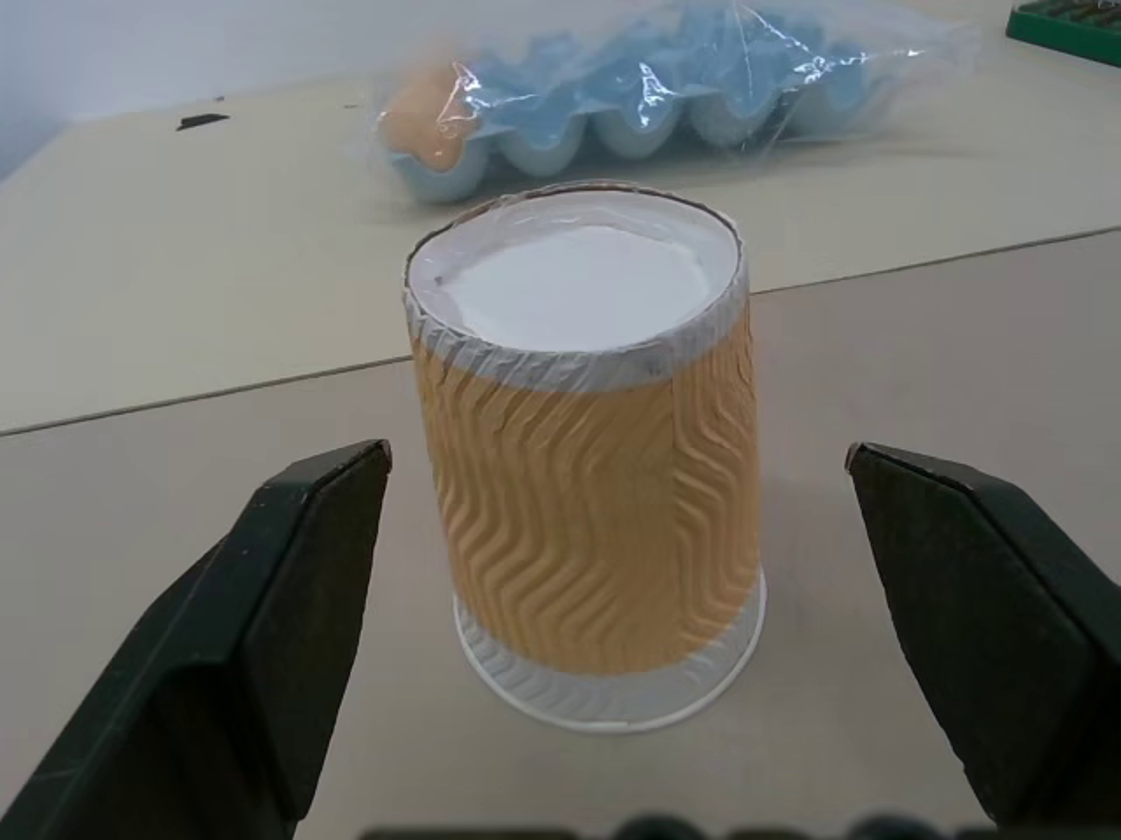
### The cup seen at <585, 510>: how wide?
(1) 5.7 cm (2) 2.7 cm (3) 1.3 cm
1

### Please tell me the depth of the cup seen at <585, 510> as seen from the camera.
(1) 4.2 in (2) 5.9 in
1

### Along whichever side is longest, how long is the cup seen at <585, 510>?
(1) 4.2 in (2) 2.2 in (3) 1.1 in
1

